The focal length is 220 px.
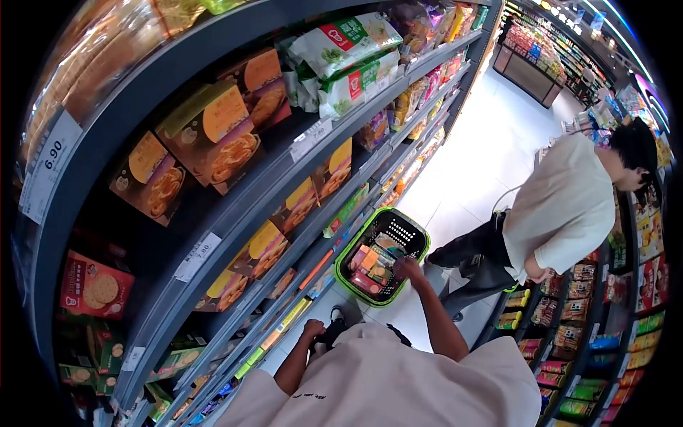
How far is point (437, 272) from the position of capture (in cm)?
155.9

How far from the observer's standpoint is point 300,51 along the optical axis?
0.267 m

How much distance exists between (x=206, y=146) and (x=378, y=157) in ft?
1.916

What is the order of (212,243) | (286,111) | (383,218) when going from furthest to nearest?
(383,218)
(286,111)
(212,243)

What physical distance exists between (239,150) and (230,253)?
16.5 cm

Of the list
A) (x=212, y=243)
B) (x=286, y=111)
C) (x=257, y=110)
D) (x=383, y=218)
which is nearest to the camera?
(x=212, y=243)

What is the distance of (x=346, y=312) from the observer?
4.748 ft

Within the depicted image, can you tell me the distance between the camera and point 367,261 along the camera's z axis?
1389 millimetres

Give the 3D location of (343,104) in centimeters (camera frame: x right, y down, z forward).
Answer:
(-0.6, -20.9, 37.5)

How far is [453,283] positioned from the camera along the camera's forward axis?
59.66 inches

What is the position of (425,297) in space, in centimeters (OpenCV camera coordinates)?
(21.6, 22.5, 54.4)

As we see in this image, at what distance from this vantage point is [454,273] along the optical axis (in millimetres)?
1528

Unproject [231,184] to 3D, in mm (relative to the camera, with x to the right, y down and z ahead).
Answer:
(-194, -53, 331)

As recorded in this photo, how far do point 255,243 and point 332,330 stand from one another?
1.110 meters

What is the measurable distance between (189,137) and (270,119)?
19.5cm

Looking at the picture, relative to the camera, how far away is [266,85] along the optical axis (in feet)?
1.028

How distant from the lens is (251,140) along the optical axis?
0.310m

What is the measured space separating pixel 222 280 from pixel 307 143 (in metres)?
0.341

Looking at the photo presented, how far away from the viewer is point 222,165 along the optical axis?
292 mm

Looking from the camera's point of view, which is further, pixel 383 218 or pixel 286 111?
pixel 383 218

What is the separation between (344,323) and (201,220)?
4.322ft

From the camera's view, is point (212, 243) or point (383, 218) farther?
point (383, 218)
